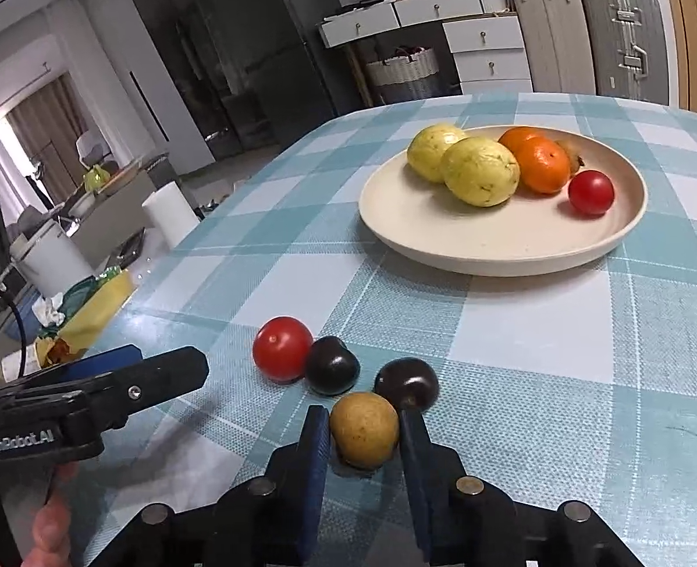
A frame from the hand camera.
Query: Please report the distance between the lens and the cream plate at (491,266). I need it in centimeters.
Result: 16.5 centimeters
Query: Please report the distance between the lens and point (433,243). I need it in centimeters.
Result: 22.5 centimeters
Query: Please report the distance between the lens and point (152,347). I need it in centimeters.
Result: 26.2 centimeters
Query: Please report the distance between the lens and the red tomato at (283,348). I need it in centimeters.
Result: 16.7 centimeters
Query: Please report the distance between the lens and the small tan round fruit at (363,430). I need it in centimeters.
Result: 11.3 centimeters
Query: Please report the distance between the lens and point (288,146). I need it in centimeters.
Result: 253.6 centimeters
